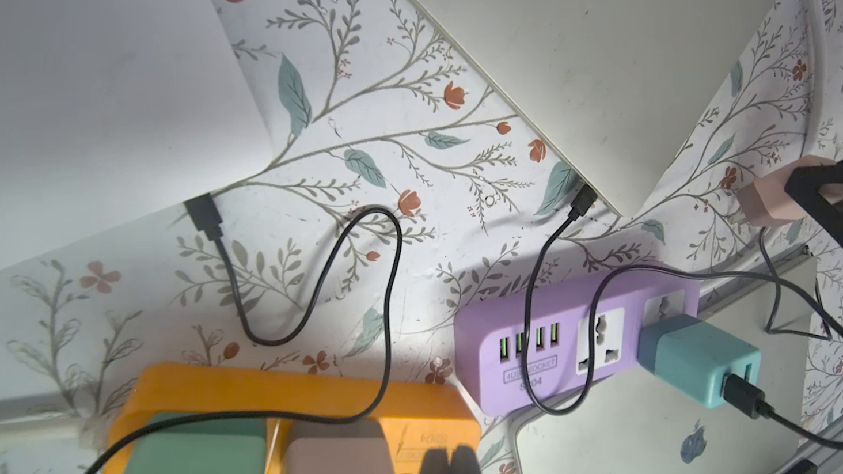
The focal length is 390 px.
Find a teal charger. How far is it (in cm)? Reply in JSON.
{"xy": [690, 353], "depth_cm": 20.8}
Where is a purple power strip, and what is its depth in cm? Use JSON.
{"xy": [490, 322], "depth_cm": 19.8}
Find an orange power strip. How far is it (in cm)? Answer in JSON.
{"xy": [425, 418], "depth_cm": 19.0}
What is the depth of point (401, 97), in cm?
17.1
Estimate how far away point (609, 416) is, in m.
0.262
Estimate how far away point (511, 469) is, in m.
0.252
